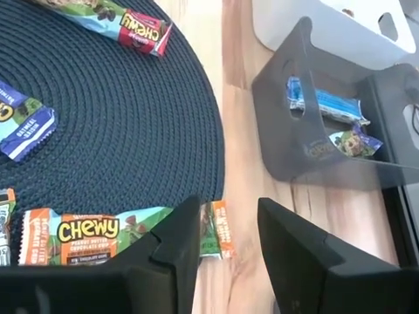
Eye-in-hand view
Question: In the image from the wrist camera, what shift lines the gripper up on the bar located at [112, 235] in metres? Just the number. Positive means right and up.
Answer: [-0.065, -0.048]

